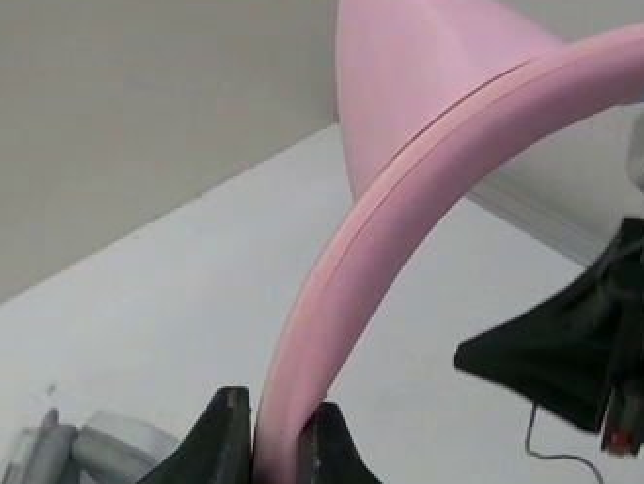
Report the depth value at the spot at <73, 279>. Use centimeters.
about 85.5 cm
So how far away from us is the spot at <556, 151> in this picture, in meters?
about 0.939 m
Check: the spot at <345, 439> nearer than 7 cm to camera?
nope
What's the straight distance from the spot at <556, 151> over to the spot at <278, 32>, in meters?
about 0.358 m
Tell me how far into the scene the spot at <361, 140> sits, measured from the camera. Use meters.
about 0.153 m
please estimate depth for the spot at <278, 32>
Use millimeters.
about 920 mm
